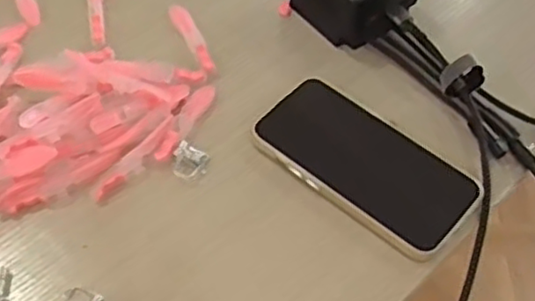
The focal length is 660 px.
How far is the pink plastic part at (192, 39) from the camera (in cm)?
49.8
